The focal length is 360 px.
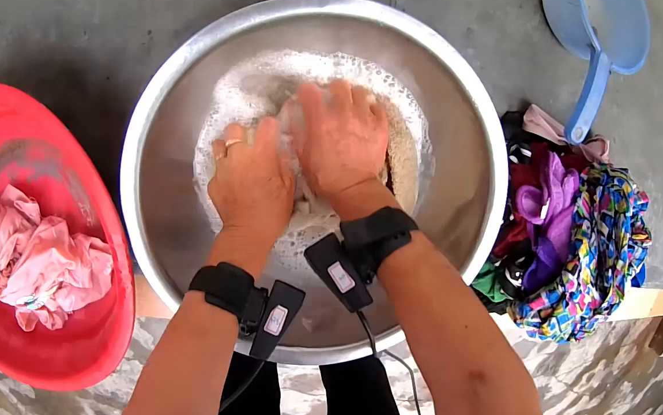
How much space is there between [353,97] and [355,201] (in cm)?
10.2

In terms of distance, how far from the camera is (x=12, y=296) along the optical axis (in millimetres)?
278

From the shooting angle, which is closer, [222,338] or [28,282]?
[222,338]

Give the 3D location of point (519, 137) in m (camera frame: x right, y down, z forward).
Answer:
(0.222, -0.088, 0.373)

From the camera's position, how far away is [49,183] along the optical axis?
30.5cm

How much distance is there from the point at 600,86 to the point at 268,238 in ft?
1.28

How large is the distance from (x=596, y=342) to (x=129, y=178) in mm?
1908

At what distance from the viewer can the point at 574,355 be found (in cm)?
128.4

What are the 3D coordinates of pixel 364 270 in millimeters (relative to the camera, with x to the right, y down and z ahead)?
(28, 53, 296)

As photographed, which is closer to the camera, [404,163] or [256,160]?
[256,160]

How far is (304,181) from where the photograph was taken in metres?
0.33

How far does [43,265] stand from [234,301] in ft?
0.82

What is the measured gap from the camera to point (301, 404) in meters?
1.09

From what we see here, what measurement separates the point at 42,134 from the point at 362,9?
28.0 cm

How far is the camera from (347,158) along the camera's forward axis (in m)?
0.31

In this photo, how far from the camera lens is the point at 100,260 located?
1.118 ft

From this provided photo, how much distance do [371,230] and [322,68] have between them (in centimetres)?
16.4

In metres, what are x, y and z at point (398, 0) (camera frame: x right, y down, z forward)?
(0.074, -0.225, 0.332)

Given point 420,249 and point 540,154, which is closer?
point 420,249

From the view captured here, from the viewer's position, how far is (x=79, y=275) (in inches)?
12.98

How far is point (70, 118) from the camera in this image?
1.035ft
